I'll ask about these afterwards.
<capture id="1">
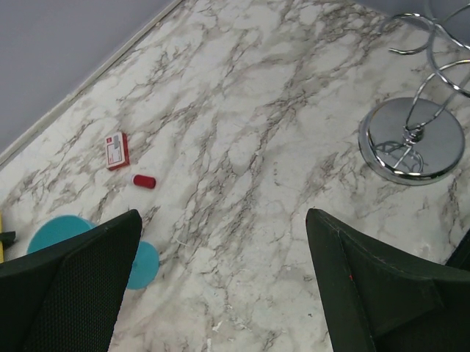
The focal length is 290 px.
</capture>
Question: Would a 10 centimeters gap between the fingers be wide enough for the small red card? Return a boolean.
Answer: True

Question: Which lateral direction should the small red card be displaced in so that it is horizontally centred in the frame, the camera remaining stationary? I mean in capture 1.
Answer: Right.

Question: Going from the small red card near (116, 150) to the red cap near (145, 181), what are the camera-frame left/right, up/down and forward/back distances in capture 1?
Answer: Right: 6.4 centimeters / down: 5.6 centimeters / back: 3.5 centimeters.

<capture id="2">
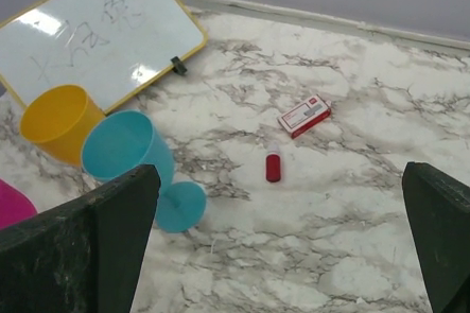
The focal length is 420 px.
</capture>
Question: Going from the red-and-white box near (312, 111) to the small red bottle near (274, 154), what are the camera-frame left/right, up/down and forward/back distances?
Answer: Left: 5.4 centimeters / down: 6.0 centimeters / back: 1.6 centimeters.

